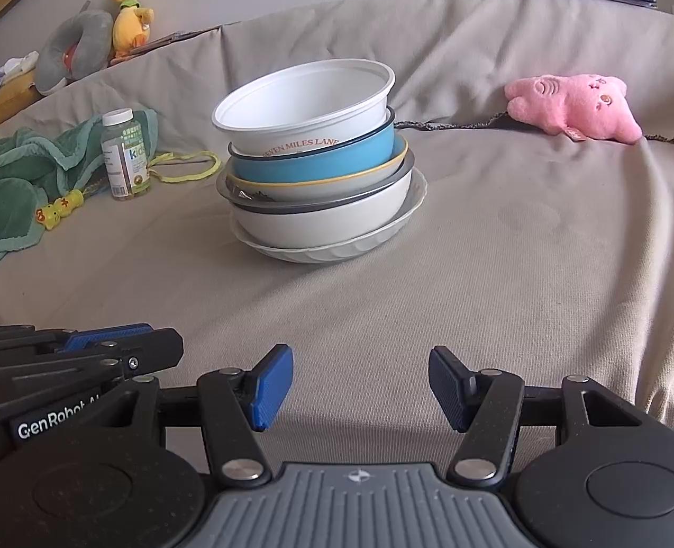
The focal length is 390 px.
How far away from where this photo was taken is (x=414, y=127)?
663 mm

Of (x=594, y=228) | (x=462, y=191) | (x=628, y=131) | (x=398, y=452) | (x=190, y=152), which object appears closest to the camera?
(x=398, y=452)

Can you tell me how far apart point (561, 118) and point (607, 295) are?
0.43m

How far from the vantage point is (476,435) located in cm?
6.6

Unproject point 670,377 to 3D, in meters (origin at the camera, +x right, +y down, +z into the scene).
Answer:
(0.196, 0.064, 0.166)

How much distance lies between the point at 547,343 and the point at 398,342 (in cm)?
9.5

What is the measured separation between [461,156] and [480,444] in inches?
19.24

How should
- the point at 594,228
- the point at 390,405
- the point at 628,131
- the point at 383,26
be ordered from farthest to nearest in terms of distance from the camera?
the point at 383,26 > the point at 628,131 > the point at 594,228 > the point at 390,405

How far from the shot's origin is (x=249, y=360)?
10.11 inches

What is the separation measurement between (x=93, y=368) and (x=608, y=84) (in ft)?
2.46

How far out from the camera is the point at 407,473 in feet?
0.19

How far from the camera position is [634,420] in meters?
0.06

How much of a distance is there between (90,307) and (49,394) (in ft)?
1.01

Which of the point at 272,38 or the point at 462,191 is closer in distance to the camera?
the point at 462,191

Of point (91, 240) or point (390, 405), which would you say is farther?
point (91, 240)

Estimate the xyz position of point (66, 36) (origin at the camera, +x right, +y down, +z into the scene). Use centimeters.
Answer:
(-84.1, -70.6, 82.6)

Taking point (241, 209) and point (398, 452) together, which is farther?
point (241, 209)

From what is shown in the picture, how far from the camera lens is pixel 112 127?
0.57m

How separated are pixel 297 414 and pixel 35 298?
0.40 m

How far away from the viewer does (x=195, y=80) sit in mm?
748

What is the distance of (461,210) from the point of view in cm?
36.5

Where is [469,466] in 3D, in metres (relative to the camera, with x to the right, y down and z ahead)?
(0.022, 0.032, 0.057)

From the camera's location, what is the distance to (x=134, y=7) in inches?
32.86
